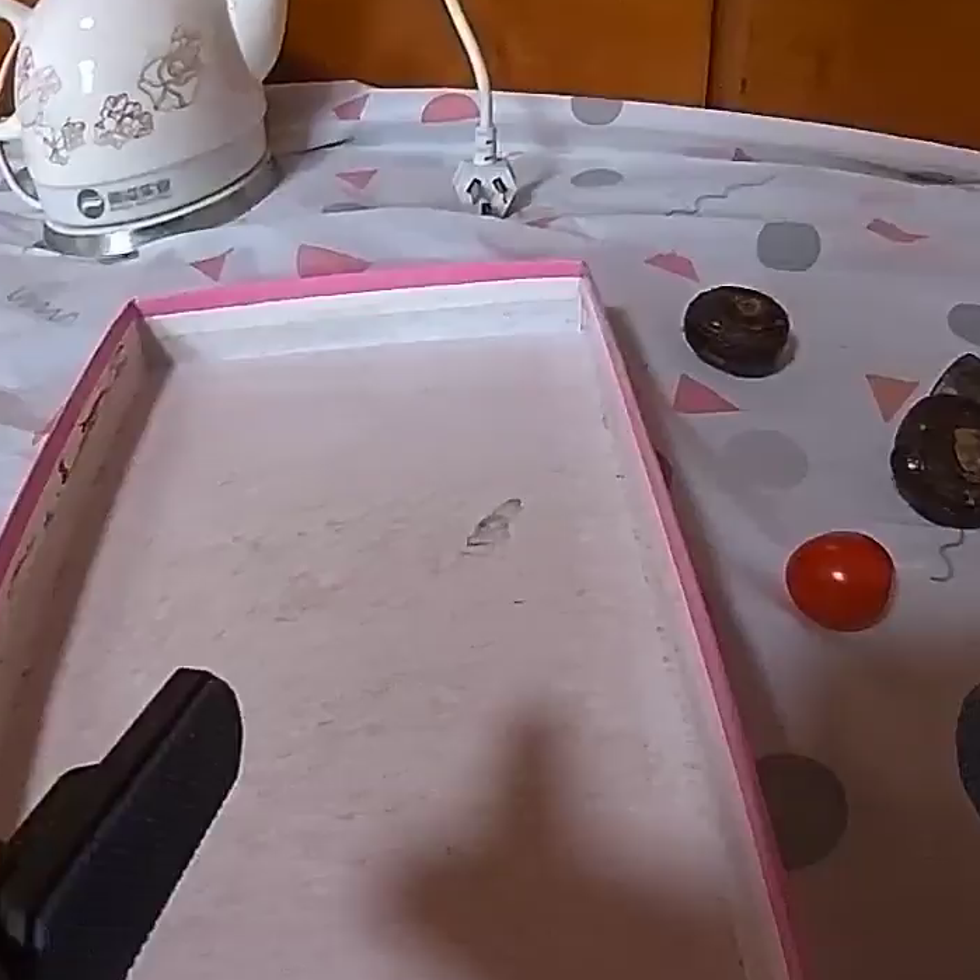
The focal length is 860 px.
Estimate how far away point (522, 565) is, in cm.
24.5
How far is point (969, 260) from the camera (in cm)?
39.9
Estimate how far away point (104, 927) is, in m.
0.064
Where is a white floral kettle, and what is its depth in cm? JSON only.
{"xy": [143, 101], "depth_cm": 37.9}
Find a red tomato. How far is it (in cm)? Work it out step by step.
Location: (836, 581)
Endpoints: (841, 532), (841, 631)
Span in the image = 631 − 532 = 99 px
Actual span ≈ 2.8 cm
Depth = focal length × actual span ÷ span in the image = 860 × 2.8 ÷ 99 = 24.3 cm
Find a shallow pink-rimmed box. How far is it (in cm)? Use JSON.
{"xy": [701, 648], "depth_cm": 18.8}
